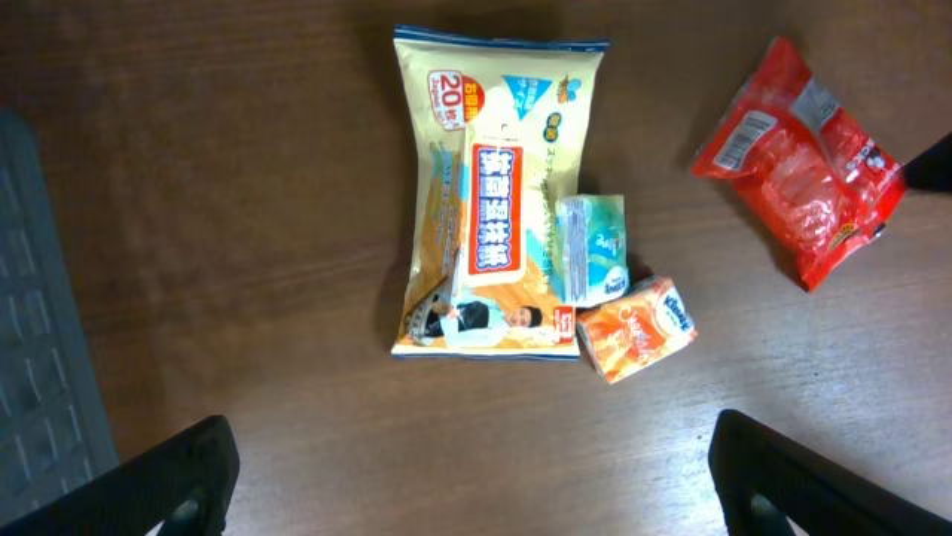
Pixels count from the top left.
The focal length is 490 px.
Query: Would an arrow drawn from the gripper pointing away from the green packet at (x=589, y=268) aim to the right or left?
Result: left
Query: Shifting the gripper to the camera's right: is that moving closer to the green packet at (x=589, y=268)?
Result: yes
